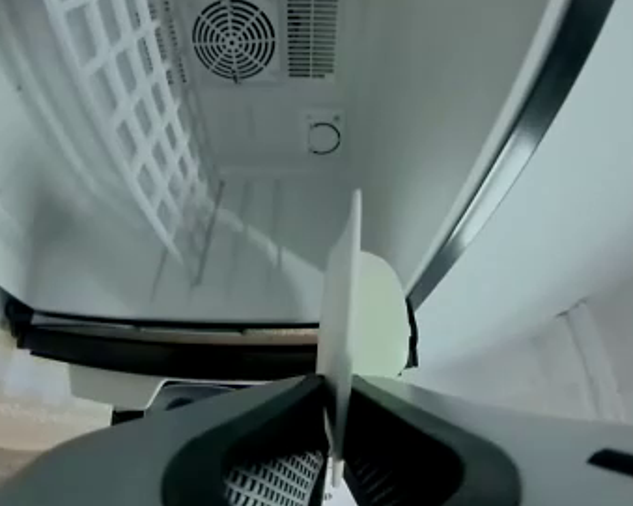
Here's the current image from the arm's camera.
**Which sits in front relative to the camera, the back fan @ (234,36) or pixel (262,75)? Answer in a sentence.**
Weighing the back fan @ (234,36) against pixel (262,75) for camera distance, the nearer is the back fan @ (234,36).

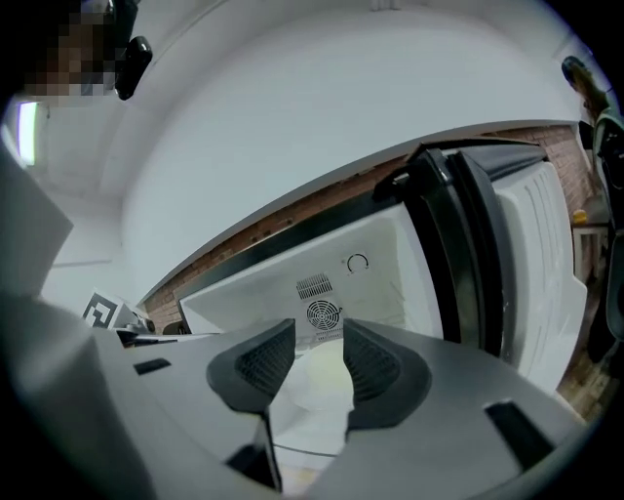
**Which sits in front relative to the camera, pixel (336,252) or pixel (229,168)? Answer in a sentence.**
Weighing pixel (336,252) against pixel (229,168) for camera distance, the nearer is pixel (336,252).

